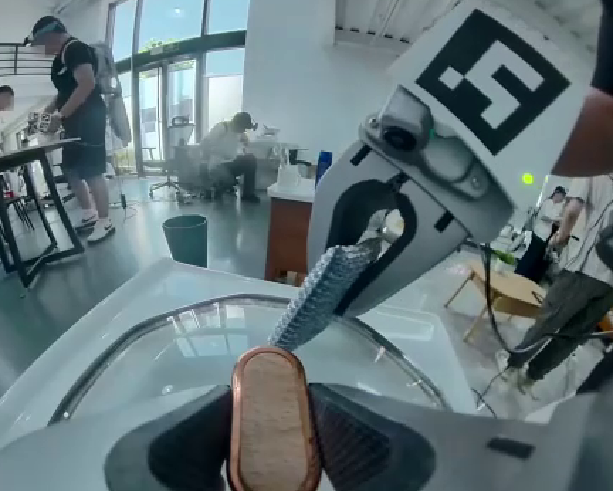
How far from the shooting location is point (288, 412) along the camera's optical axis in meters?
0.080

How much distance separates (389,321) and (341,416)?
0.218 m

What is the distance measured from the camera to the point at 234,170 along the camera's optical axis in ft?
9.497

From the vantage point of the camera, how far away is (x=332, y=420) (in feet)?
0.208

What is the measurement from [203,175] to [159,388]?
3.282 meters

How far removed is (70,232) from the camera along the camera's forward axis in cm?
96.7

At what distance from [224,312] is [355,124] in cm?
399.9

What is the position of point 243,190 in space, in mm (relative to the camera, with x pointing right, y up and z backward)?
(-895, 814, -2994)

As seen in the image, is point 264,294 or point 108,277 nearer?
point 264,294

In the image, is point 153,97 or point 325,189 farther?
point 153,97

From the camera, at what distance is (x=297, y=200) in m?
0.942

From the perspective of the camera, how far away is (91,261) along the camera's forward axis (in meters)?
1.034

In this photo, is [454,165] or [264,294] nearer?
[454,165]

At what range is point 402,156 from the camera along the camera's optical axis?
4.84 inches

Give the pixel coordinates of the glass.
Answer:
(158,358)

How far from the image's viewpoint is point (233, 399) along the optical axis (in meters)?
0.081

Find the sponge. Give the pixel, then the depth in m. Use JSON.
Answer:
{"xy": [319, 295], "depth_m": 0.116}

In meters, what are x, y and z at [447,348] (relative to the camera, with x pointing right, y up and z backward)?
(0.180, -0.120, -0.229)

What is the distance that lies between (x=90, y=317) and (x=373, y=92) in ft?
14.291
